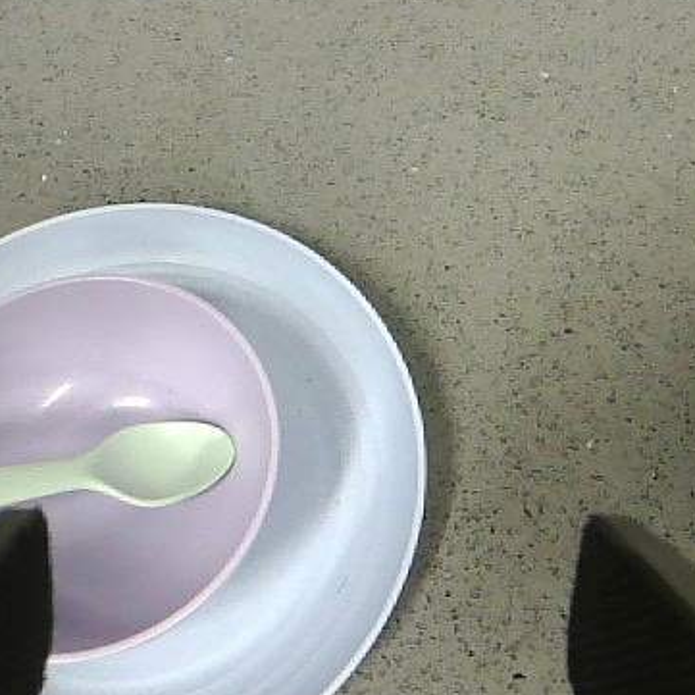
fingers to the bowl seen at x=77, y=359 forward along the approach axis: 240 millimeters
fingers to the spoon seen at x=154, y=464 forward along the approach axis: 207 millimeters
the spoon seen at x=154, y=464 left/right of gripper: left
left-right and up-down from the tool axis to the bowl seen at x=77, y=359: 91 millimeters to the left, 68 millimeters down
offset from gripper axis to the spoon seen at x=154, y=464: 58 millimeters to the left, 96 millimeters down
